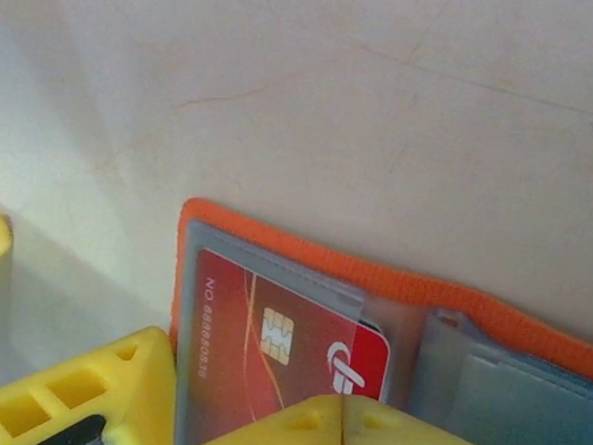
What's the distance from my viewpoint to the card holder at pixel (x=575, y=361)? ~8.2 cm
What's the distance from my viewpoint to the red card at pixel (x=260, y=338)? ~11.3 cm
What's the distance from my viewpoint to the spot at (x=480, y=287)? ~9.3 cm
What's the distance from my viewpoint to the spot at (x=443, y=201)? ~9.4 cm
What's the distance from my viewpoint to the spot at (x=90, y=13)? ~14.7 cm
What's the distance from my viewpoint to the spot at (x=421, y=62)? ~9.3 cm
